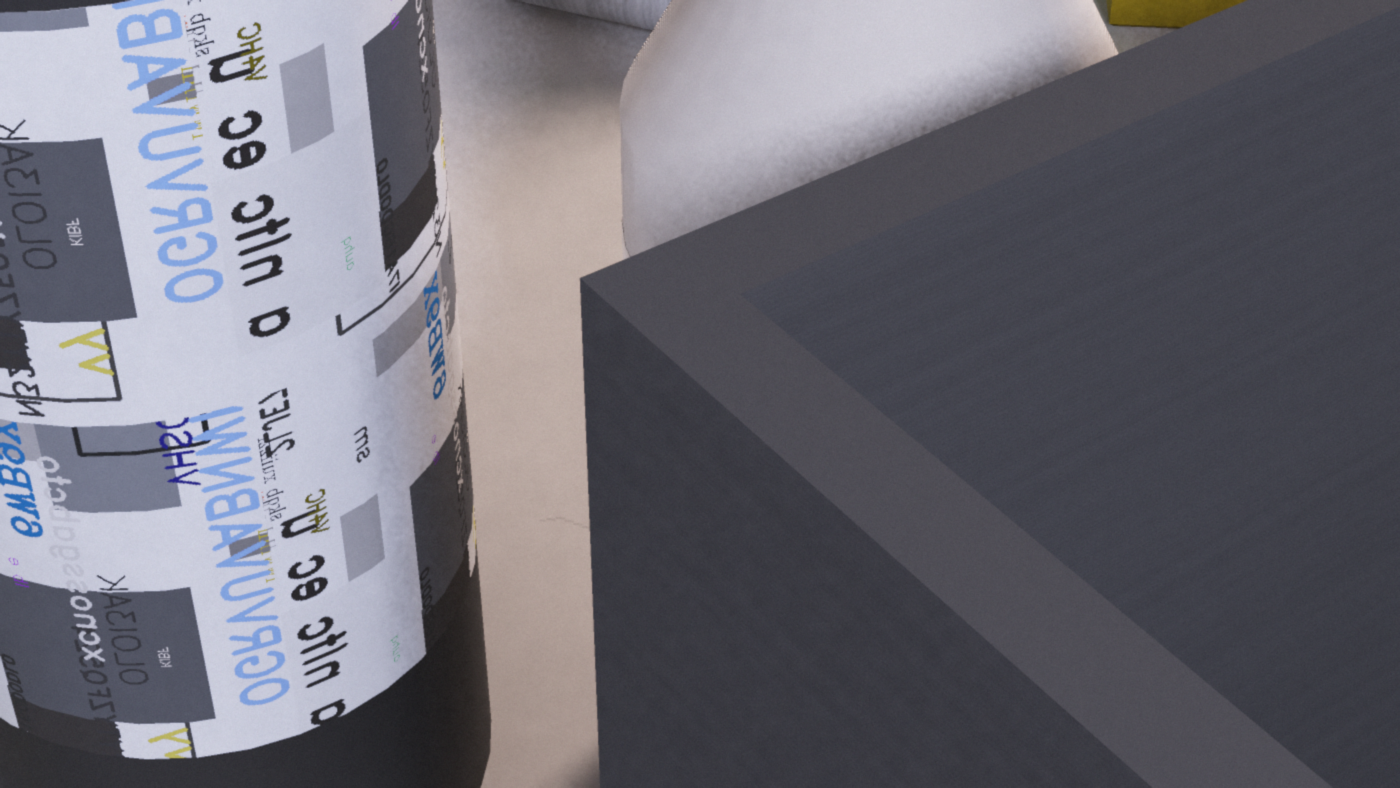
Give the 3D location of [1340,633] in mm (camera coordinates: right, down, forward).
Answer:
(69, 26, 247)

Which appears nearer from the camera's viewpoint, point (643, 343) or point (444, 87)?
point (643, 343)

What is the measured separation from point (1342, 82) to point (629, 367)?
7.0cm

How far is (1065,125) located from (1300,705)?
3.97 inches

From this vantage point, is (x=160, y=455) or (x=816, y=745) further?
(x=160, y=455)

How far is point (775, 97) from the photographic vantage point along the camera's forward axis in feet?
0.82

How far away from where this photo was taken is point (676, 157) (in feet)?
0.85

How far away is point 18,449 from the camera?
10.41 inches

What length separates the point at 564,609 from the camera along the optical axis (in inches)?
14.74

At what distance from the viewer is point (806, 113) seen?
248mm

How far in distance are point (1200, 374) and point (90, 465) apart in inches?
5.15

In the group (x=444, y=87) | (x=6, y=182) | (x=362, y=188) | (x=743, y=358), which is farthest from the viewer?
(x=444, y=87)

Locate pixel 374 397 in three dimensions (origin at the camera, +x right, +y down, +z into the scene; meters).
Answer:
(-0.039, 0.000, 0.278)

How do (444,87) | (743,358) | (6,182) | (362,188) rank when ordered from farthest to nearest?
(444,87)
(362,188)
(6,182)
(743,358)

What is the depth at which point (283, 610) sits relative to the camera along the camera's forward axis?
28.6 cm

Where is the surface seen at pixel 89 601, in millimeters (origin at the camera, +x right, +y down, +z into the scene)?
(-74, 25, 279)

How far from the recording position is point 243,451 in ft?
0.88

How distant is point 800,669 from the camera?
155mm

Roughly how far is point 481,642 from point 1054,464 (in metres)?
0.16

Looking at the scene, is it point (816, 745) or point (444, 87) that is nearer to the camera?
point (816, 745)

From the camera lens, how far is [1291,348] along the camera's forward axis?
0.21 meters

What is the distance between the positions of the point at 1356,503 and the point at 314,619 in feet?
0.42

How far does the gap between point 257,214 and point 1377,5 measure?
4.78 inches
